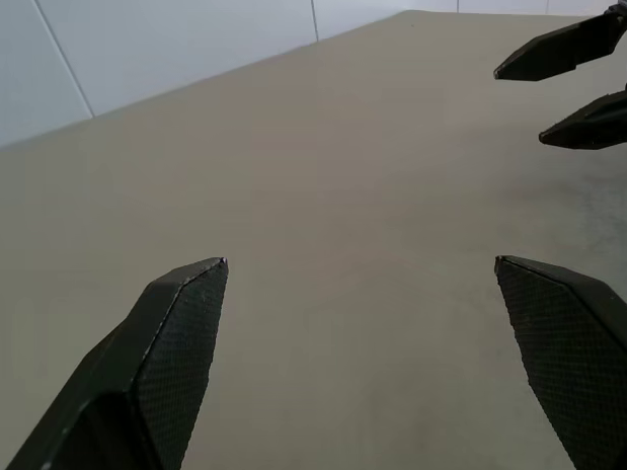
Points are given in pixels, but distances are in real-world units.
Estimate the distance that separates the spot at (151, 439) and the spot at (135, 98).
577 mm
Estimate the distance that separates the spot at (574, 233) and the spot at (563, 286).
182 mm
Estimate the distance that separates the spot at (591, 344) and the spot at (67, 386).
84 mm
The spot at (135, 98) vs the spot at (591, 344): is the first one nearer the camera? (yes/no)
No
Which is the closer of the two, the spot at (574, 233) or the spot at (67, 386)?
The spot at (67, 386)
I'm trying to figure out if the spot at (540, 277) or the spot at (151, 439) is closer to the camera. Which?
The spot at (151, 439)
